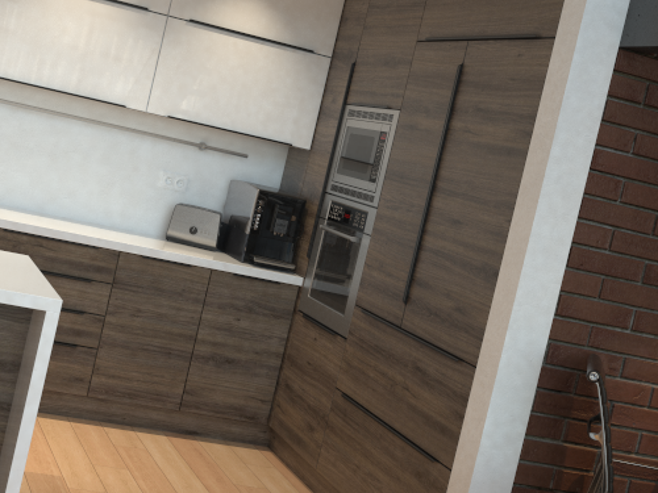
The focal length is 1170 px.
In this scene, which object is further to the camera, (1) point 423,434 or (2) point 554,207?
(1) point 423,434

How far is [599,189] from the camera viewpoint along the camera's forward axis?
401 cm

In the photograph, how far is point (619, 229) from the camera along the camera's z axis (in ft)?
13.4

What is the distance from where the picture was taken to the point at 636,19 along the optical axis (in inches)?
153

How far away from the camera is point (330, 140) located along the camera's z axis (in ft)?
18.4

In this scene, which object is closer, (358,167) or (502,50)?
(502,50)

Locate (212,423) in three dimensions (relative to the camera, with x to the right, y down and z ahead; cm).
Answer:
(-56, 85, 562)

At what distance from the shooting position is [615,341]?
4119mm

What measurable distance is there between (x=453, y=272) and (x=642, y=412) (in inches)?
31.2

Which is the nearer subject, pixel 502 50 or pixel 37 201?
pixel 502 50

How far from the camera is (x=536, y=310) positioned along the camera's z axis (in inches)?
157

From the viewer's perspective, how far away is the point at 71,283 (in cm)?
521

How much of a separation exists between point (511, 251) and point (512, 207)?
158mm

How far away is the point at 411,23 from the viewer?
5045mm

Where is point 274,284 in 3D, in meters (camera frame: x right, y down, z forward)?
(-0.26, 0.18, 5.58)

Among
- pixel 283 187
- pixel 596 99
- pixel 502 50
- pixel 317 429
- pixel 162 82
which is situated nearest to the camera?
pixel 596 99

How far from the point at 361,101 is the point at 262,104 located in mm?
573

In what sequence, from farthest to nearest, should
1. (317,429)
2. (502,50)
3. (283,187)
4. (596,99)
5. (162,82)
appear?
(283,187), (162,82), (317,429), (502,50), (596,99)

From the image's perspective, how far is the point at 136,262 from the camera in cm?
531

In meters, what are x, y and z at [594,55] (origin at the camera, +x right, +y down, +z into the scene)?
(0.87, -0.63, 3.92)

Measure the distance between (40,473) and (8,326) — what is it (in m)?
1.10

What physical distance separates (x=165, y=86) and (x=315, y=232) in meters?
1.00

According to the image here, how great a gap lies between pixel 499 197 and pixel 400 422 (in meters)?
0.96
